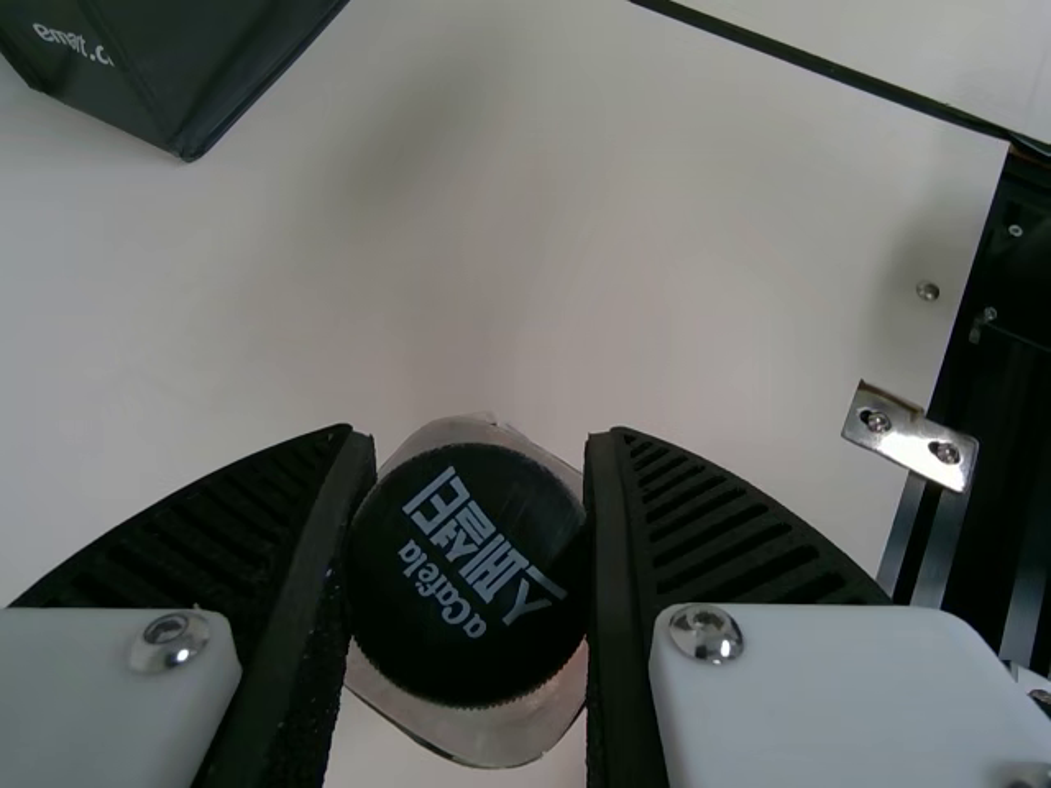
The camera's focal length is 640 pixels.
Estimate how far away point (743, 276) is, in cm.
38.6
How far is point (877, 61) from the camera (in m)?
0.460
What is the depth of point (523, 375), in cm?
35.6
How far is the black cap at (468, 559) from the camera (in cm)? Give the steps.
True size ≈ 3.9 cm
Endpoints: (468, 444), (468, 705)
Size in pixels = 705 - 444 = 261 px
Distance from the camera = focal length * true size / size in pixels = 640 * 3.9 / 261 = 9.6 cm
